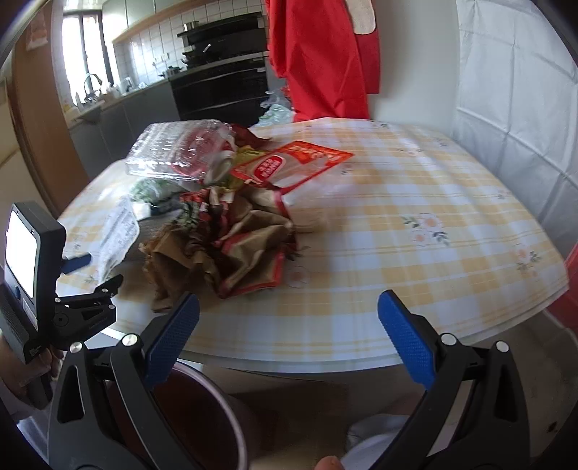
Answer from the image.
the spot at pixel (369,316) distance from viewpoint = 18.1 centimetres
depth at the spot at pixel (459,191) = 29.8 centimetres
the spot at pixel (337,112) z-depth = 55.7 centimetres
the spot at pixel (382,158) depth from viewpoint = 39.0 centimetres
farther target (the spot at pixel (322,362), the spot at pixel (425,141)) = the spot at pixel (425,141)
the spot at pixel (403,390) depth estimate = 46.2 centimetres
